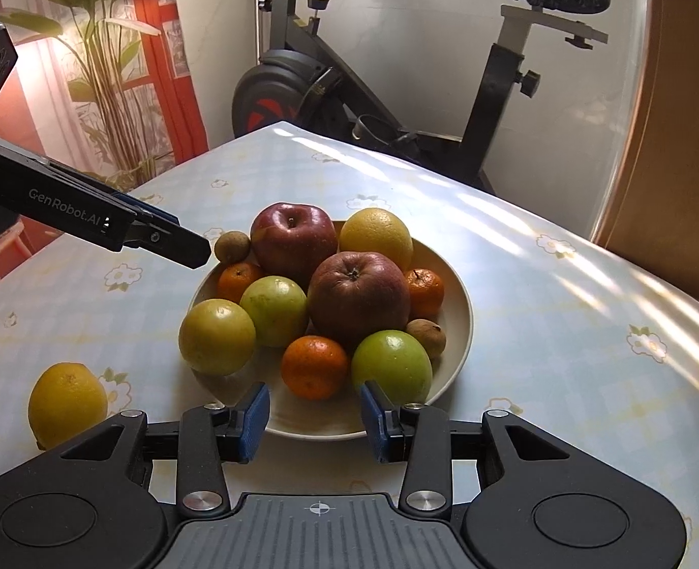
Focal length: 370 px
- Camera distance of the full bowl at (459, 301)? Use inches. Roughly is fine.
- Its depth is about 10 in.
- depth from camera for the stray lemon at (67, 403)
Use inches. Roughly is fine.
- About 7 in from the camera.
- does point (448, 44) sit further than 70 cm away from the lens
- yes
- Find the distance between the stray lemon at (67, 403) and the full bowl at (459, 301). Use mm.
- Somewhere around 265 mm.
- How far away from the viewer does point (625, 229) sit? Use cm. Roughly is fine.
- It's about 35 cm away.
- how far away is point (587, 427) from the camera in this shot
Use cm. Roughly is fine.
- Its depth is about 20 cm.
